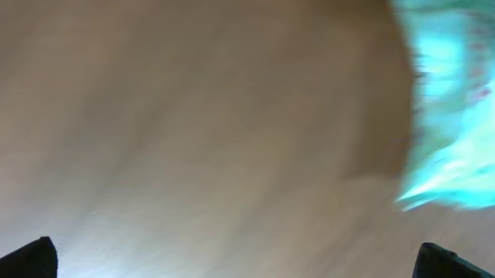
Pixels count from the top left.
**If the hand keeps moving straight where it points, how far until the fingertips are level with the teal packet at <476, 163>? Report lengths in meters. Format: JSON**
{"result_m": 0.084}

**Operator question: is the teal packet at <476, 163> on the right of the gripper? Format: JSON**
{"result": true}

